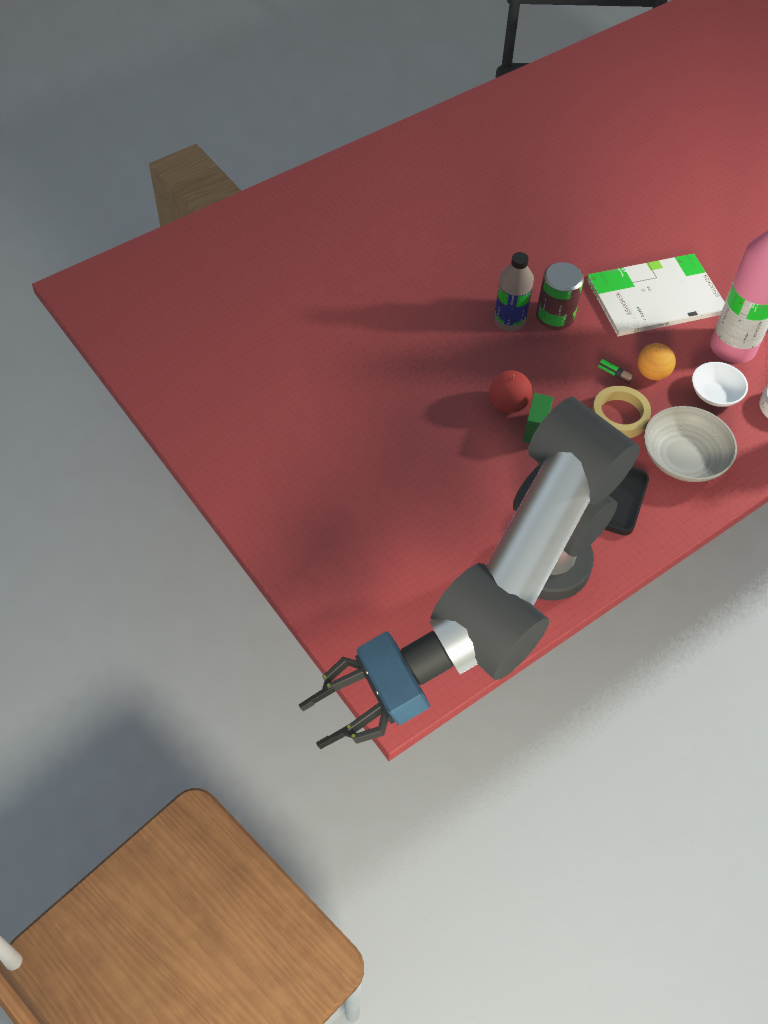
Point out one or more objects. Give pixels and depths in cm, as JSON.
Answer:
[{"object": "box", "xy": [537, 414], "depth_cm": 193.2}, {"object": "can", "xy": [559, 295], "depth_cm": 204.6}]

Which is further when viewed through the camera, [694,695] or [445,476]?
[694,695]

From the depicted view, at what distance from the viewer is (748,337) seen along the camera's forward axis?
2.031 meters

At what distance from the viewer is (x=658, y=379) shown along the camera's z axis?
2.039 metres

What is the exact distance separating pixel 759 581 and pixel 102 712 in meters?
1.587

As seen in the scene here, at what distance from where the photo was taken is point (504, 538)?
1.511 meters

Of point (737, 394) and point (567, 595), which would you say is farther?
point (737, 394)

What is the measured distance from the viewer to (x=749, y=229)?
229.5 cm

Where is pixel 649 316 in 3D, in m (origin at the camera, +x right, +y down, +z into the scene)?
(0.506, -0.373, 2.134)

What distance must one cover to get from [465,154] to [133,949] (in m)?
1.691

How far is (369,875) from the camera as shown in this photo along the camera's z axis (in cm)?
231.2

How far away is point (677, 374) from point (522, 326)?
0.302 metres

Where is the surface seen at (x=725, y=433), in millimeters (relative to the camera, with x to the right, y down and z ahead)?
(597, -137, 1957)

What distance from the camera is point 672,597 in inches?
106.29

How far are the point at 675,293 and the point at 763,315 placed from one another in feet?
0.742

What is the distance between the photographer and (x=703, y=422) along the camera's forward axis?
1.980 metres

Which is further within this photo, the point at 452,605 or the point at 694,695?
the point at 694,695

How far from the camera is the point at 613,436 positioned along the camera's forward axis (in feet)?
5.041
